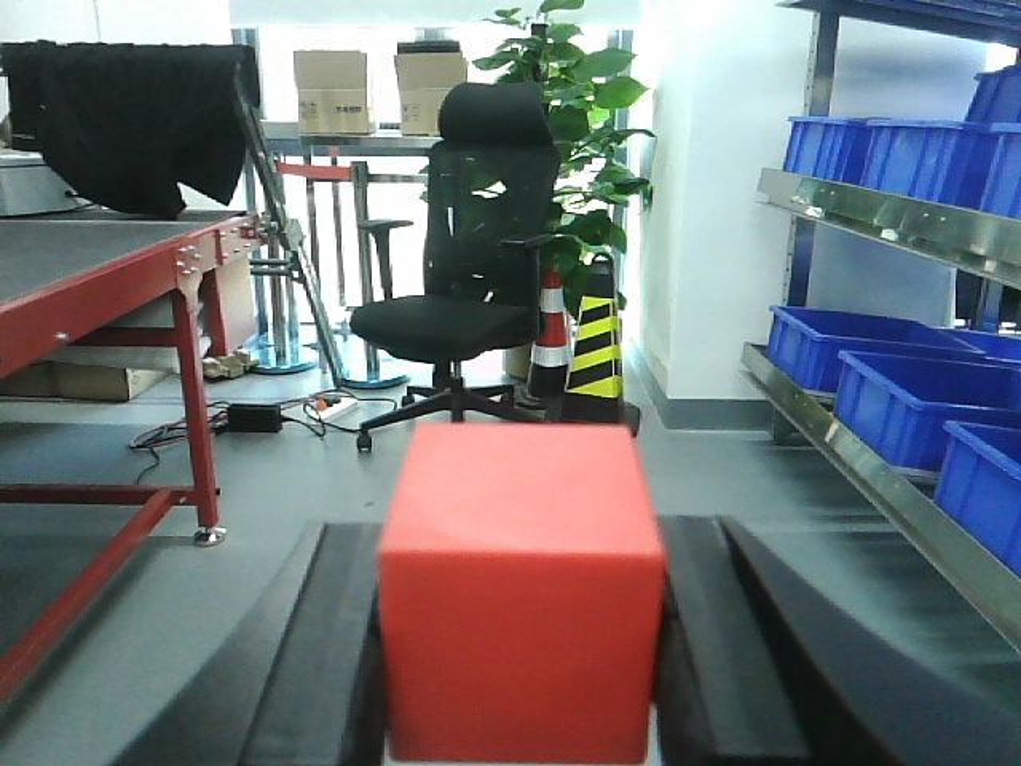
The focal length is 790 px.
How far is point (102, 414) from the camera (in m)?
3.019
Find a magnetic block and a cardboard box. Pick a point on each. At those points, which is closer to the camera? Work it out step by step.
Magnetic block: at (522, 559), depth ≈ 10.4 cm
Cardboard box: at (426, 75), depth ≈ 300.4 cm
Depths: 10.4 < 300.4
Answer: magnetic block
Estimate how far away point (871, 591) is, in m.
1.855
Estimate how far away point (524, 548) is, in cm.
10.8
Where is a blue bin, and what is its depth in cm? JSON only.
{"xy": [895, 399], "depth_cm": 153.4}
